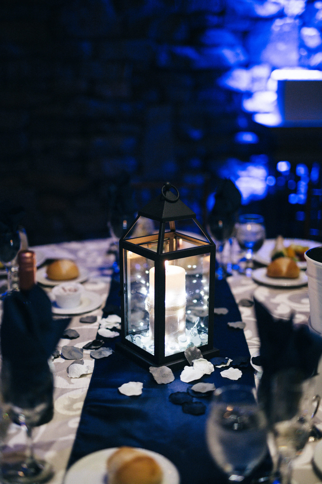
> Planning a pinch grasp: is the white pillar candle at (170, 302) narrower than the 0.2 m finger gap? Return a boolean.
True
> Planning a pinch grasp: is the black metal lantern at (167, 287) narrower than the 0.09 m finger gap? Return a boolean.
False
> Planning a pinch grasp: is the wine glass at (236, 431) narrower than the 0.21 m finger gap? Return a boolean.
True
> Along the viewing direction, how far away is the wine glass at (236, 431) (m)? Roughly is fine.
1.06 m
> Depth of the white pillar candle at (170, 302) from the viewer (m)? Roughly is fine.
1.46 m
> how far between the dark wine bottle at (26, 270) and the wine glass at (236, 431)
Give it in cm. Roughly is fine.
51 cm
